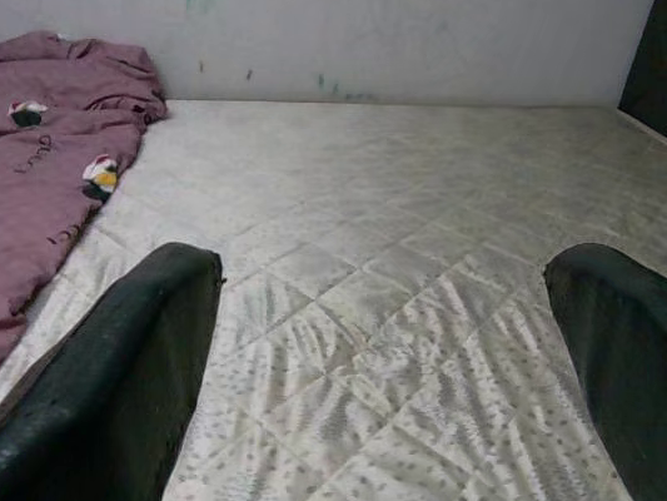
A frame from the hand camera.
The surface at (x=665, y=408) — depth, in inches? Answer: 2.8
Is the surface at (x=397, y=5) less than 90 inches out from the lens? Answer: Yes.
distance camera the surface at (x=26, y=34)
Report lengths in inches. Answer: 46.2
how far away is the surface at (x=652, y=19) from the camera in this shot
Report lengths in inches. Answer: 48.5
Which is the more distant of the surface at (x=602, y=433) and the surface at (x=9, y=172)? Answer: surface at (x=9, y=172)
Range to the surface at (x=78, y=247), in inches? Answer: 29.7
